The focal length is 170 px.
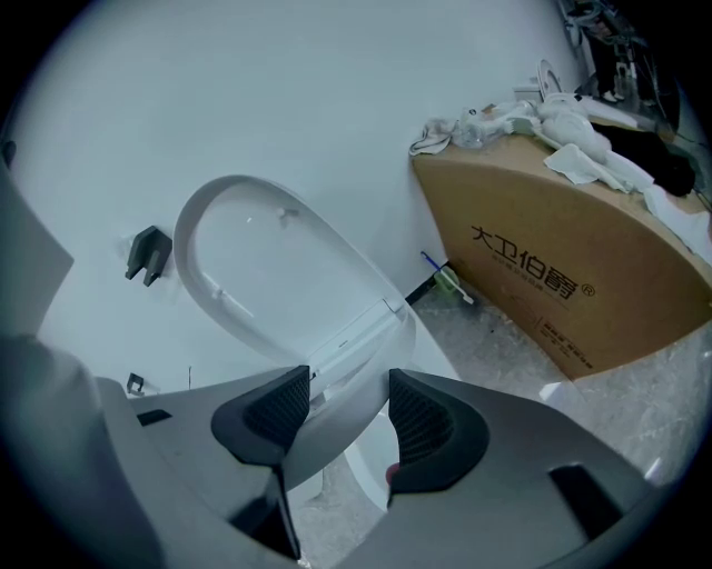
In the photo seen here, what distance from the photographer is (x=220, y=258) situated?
1.030ft

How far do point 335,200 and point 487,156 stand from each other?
425mm

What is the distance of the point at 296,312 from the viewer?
0.421m

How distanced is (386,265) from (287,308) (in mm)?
445

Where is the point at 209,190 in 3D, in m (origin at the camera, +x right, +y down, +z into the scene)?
(-0.273, -0.184, 0.237)

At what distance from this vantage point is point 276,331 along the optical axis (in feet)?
1.424

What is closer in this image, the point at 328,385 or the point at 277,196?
the point at 277,196

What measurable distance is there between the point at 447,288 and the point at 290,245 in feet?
2.552

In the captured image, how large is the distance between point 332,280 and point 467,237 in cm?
48.6

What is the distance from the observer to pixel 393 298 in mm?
440

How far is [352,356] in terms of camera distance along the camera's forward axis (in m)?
0.461

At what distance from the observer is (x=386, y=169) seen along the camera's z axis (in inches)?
18.57

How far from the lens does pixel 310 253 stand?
357mm

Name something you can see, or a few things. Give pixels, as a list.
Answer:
- toilet seat (329, 431)

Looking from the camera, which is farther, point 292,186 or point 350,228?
point 350,228

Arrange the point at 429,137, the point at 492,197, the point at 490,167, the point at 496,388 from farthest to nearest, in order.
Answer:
1. the point at 496,388
2. the point at 429,137
3. the point at 492,197
4. the point at 490,167

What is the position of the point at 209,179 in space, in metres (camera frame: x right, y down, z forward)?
(-0.380, -0.287, 0.321)

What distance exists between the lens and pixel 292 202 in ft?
0.961
